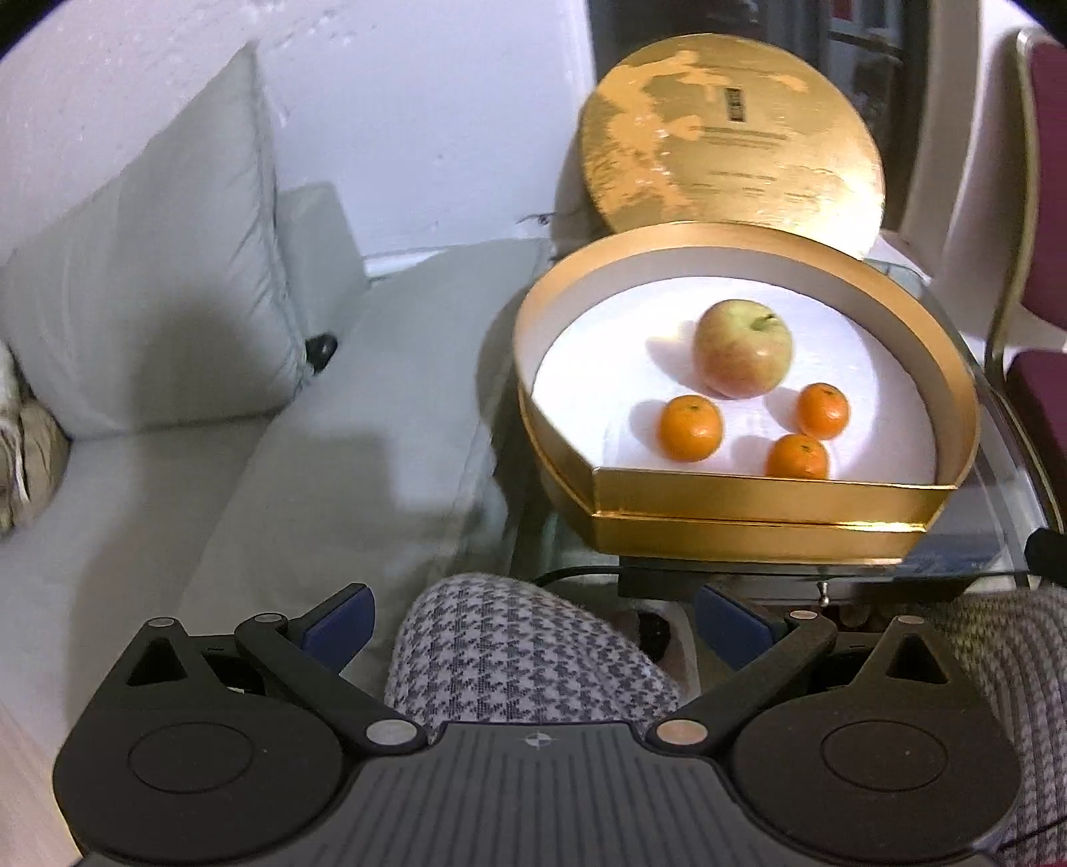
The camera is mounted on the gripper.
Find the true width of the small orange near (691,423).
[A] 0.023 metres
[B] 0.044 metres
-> [B]
